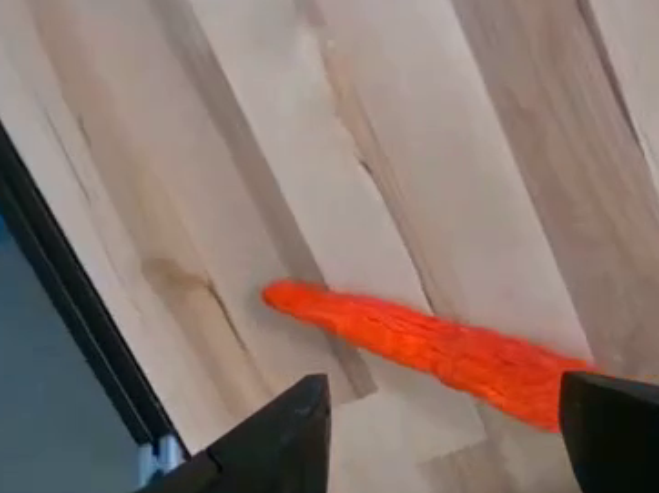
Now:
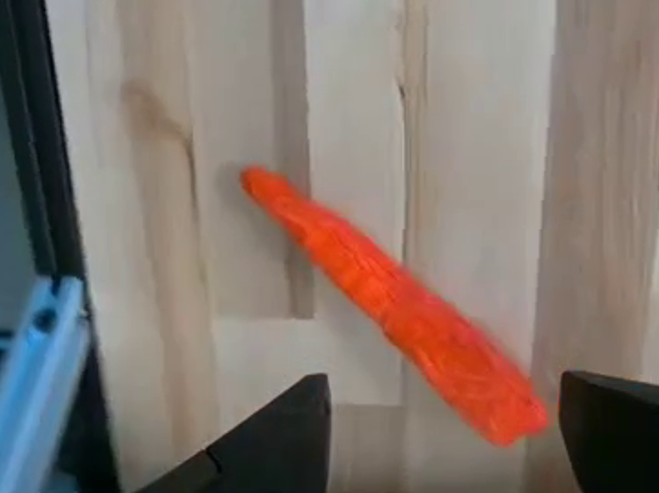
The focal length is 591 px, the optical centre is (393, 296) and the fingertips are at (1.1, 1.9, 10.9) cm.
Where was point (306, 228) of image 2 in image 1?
[334, 317]
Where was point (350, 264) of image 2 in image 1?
[384, 333]
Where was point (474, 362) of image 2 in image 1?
[533, 375]
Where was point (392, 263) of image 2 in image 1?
[422, 315]
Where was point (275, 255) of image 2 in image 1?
[322, 351]
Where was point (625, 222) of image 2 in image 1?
[617, 186]
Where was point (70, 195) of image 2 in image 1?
[137, 368]
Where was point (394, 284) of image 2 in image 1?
[430, 334]
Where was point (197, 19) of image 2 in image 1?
[175, 183]
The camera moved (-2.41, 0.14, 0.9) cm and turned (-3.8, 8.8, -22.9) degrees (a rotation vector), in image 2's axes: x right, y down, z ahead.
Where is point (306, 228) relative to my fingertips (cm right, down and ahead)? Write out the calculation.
Same point in image 1: (334, 317)
Lens distortion: small
Without the rotation = (334, 317) rotated by (3.8, -8.8, 22.9) degrees = (247, 235)
Disparity in x = 247 - 306 = -59 px
Pixels from centre = 247 - 393 = -146 px
Depth = (focal length · move right - pixels from centre · move ahead) / disparity = (591 · (-2.41) - (-146) · 0.9) / (-59) = (-1424.31 - (-131.4)) / (-59) = -1292.91 / (-59) = 21.9 cm
Right of the camera = (x - centre x) · depth / focal length = (306 - 393) · 21.9 / 591 = -3.2 cm
Down from the camera = (y - centre y) · depth / focal length = (228 - 296) · 21.9 / 591 = -2.5 cm
From the fingertips = (right, down, depth) - fingertips = (-3.2, -2.5, 21.9) - (1.1, 1.9, 10.9) = (-4.3, -4.4, 11.0) cm
Is that point where the fingertips would close? no
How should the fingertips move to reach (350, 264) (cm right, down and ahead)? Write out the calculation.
Same point in image 1: (384, 333)
Lens distortion: small
Without the rotation = (384, 333) rotated by (3.8, -8.8, 22.9) degrees = (289, 270)
Disparity in x = 289 - 350 = -61 px
Pixels from centre = 289 - 393 = -104 px
Depth = (focal length · move right - pixels from centre · move ahead) / disparity = (591 · (-2.41) - (-104) · 0.9) / (-61) = (-1424.31 - (-93.6)) / (-61) = -1330.71 / (-61) = 21.8 cm
Right of the camera = (x - centre x) · depth / focal length = (350 - 393) · 21.8 / 591 = -1.6 cm
Down from the camera = (y - centre y) · depth / focal length = (264 - 296) · 21.8 / 591 = -1.2 cm
From the fingertips = (right, down, depth) - fingertips = (-1.6, -1.2, 21.8) - (1.1, 1.9, 10.9) = (-2.7, -3.1, 10.9) cm
Is that point where the fingertips would close? no
